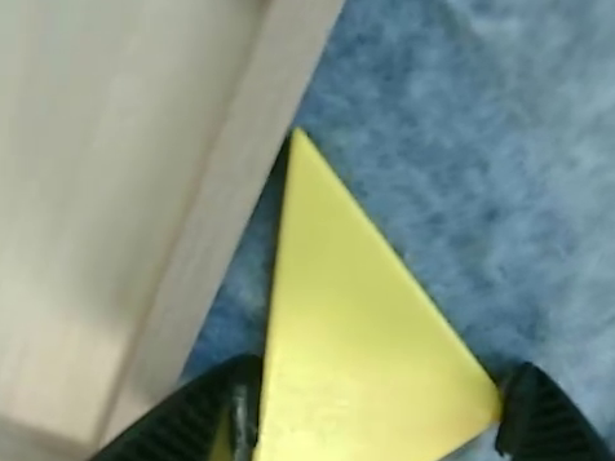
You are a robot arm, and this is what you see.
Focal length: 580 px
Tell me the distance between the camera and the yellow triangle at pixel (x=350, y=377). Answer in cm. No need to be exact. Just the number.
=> 11
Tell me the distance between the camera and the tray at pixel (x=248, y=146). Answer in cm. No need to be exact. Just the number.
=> 10
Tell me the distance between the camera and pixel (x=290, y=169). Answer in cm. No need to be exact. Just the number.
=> 10
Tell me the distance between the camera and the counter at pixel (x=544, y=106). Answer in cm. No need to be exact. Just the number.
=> 10
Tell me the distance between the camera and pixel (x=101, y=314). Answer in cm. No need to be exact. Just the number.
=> 11
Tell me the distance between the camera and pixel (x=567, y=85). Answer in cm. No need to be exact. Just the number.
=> 10
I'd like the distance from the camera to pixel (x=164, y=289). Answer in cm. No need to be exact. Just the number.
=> 10
